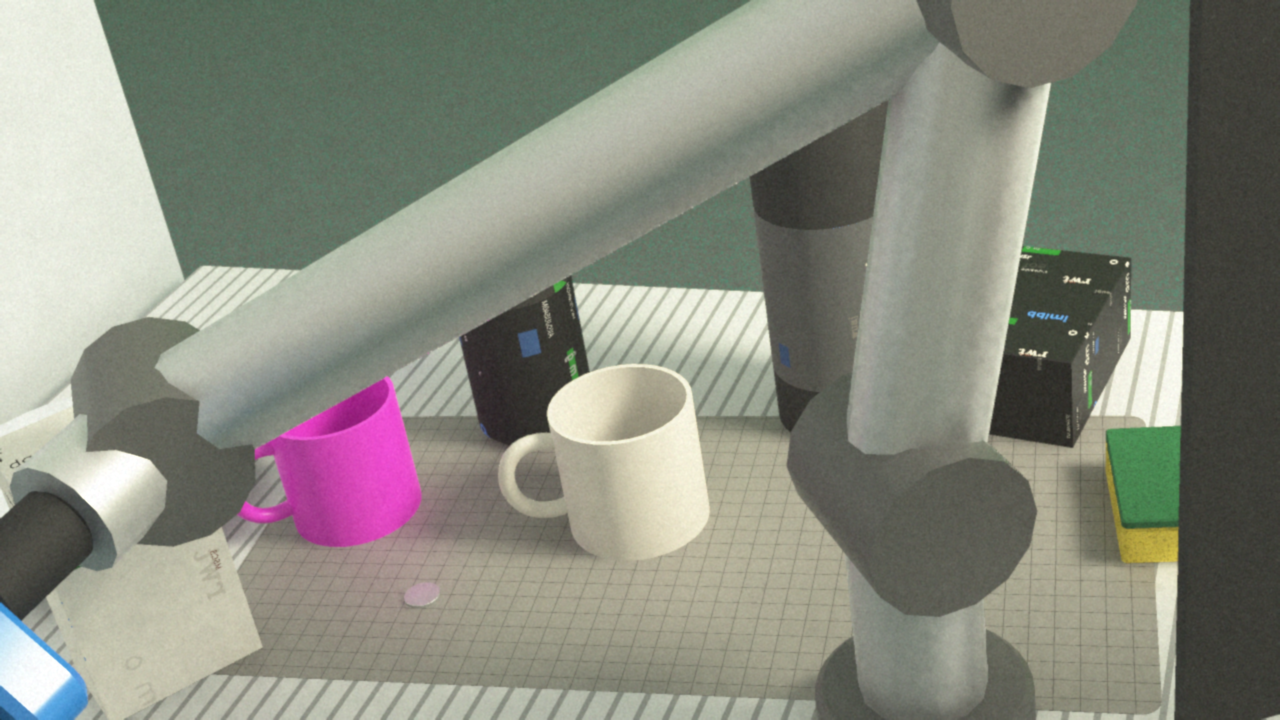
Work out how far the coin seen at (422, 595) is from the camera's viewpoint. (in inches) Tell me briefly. It's 39.3 in away.
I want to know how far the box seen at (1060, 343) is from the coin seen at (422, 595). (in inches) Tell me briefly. Roughly 16.3 in.
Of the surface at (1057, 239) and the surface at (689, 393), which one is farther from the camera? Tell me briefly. The surface at (1057, 239) is the more distant one.
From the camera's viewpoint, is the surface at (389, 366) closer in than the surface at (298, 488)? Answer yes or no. Yes
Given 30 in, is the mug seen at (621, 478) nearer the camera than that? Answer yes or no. No
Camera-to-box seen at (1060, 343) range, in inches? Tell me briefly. Its depth is about 40.1 in.
